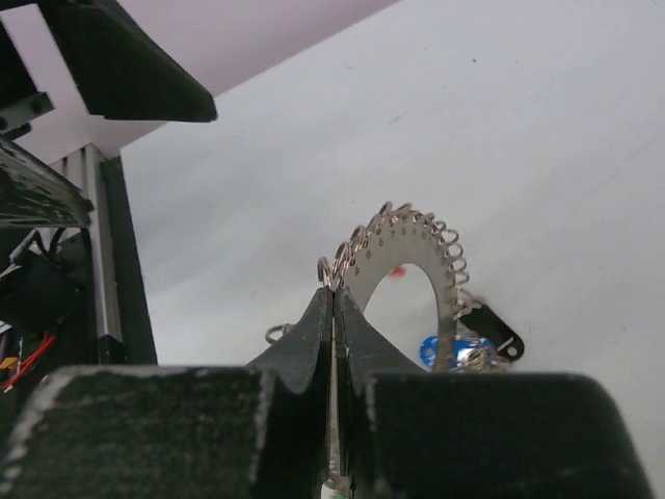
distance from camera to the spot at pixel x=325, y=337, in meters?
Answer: 0.097
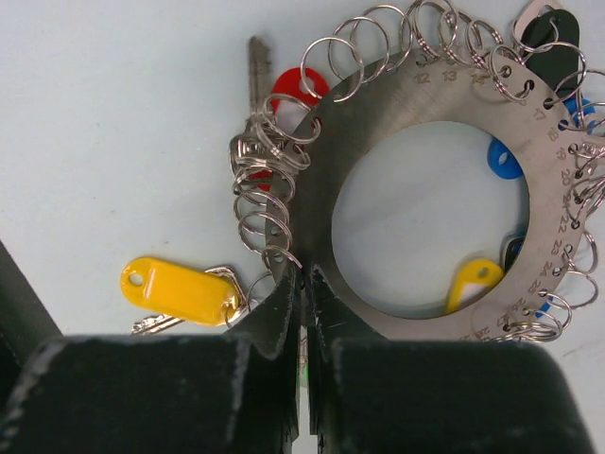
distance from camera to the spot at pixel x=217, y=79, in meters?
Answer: 0.137
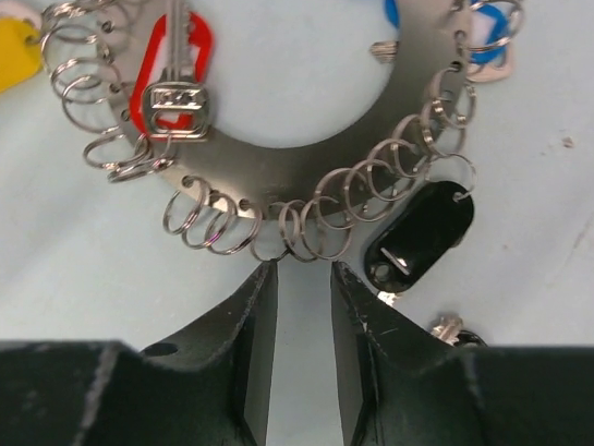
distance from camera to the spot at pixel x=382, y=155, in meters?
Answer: 0.159
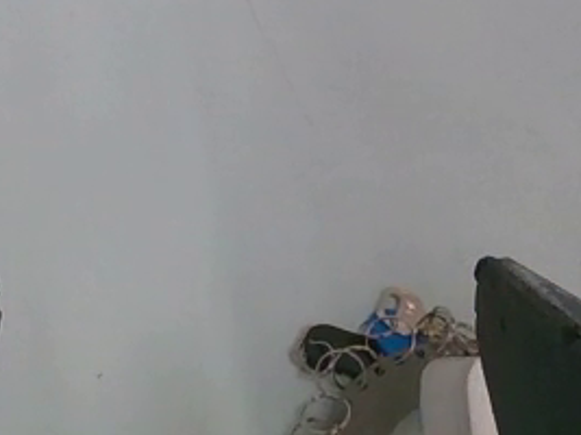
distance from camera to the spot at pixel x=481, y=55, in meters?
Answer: 0.529
